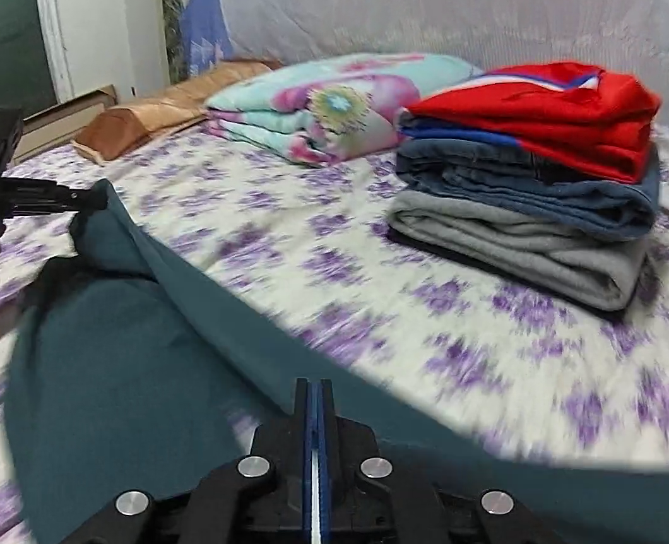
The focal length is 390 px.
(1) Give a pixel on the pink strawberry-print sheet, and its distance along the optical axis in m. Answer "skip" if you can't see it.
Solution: skip
